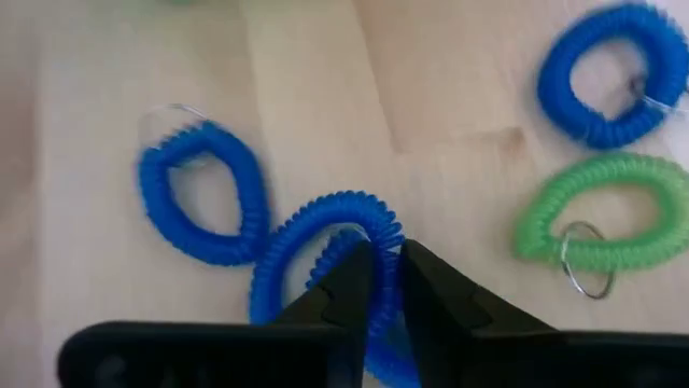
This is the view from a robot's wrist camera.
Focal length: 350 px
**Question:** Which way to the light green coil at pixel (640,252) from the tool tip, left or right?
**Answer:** right

